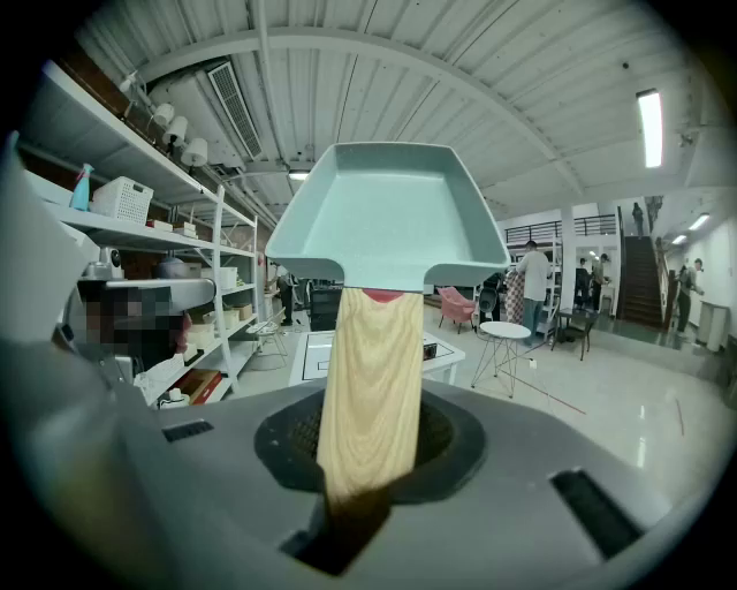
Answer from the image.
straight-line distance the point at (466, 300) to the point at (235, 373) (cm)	395
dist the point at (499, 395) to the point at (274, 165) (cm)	415
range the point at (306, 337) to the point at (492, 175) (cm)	356
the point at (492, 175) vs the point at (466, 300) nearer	point at (492, 175)
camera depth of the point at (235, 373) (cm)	148
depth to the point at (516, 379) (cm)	158
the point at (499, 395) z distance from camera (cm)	138
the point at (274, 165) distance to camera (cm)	213
